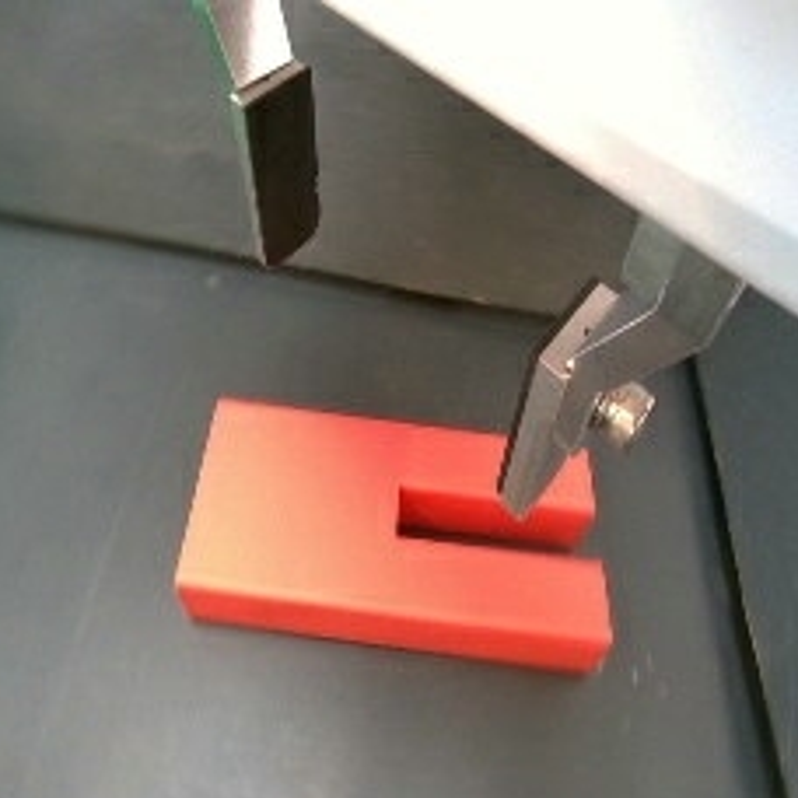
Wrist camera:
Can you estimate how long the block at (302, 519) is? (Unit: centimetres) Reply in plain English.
Judging from the image, the block at (302, 519) is about 14.7 cm long.
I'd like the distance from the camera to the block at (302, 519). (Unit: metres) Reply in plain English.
The camera sees the block at (302, 519) at a depth of 0.200 m.
